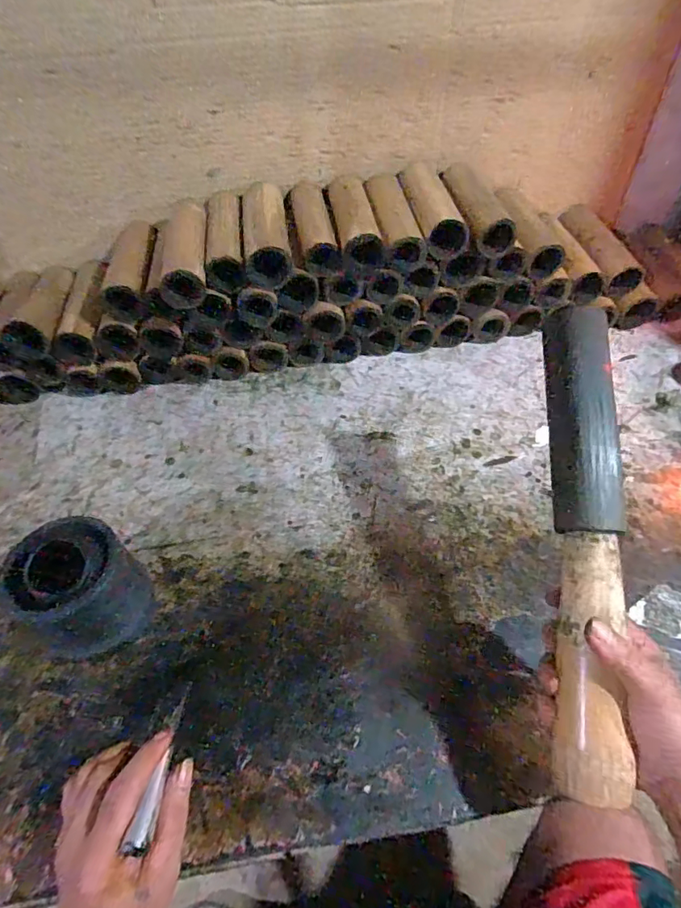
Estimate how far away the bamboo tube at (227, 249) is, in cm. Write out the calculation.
Edge pixels: (220, 193), (227, 295)
Physical size ≈ 13.8 cm
Size in pixels = √((227 − 220)² + (295 − 193)²) = 102 px
Focal length ≈ 490 px
Distance = focal length × physical size ÷ size in pixels = 490 × 13.8 ÷ 102 = 66.3 cm
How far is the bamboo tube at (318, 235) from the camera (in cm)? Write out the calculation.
Edge pixels: (299, 183), (328, 276)
Physical size ≈ 13.3 cm
Size in pixels = √((328 − 299)² + (276 − 183)²) = 97 px
Distance = focal length × physical size ÷ size in pixels = 490 × 13.3 ÷ 97 = 67.2 cm
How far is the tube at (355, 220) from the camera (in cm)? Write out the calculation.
Edge pixels: (342, 178), (369, 273)
Physical size ≈ 13.5 cm
Size in pixels = √((369 − 342)² + (273 − 178)²) = 99 px
Distance = focal length × physical size ÷ size in pixels = 490 × 13.5 ÷ 99 = 66.8 cm
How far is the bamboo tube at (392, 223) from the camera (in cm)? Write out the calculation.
Edge pixels: (381, 174), (410, 272)
Physical size ≈ 14.3 cm
Size in pixels = √((410 − 381)² + (272 − 174)²) = 102 px
Distance = focal length × physical size ÷ size in pixels = 490 × 14.3 ÷ 102 = 68.7 cm
